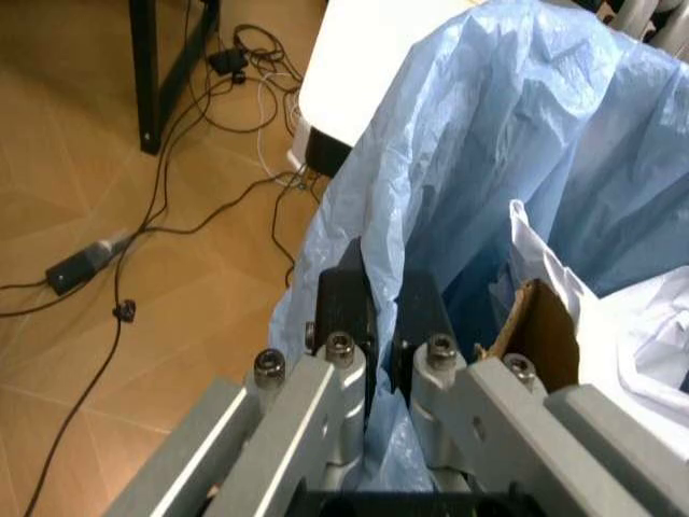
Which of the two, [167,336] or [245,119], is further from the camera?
[245,119]

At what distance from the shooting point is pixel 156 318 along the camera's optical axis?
0.940 meters

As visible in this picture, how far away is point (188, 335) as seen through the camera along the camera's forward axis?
0.951m

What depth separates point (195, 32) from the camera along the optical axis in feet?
4.655

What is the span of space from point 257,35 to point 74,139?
92.9cm

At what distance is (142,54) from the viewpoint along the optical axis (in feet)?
3.172

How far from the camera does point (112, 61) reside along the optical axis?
1304 mm

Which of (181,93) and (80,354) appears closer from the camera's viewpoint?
(80,354)

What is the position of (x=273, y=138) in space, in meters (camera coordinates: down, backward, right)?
(-0.381, -1.421, -0.280)

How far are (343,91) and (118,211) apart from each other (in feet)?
3.232

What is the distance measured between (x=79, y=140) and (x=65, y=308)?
0.466 m

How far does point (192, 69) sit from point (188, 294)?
2.607 feet

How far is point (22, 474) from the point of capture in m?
0.709

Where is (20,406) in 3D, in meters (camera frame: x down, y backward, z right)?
(0.233, -0.756, -0.701)

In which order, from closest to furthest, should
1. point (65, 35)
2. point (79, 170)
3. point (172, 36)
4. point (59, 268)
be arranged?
1. point (59, 268)
2. point (79, 170)
3. point (65, 35)
4. point (172, 36)

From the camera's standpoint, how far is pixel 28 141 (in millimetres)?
1042

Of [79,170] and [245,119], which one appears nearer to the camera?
[79,170]

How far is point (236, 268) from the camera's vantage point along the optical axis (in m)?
1.094

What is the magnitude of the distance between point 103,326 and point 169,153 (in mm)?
518

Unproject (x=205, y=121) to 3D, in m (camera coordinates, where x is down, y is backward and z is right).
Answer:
(-0.408, -1.332, -0.528)

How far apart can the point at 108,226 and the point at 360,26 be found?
0.943 metres

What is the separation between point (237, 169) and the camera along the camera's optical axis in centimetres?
128.1

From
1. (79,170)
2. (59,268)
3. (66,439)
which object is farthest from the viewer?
(79,170)
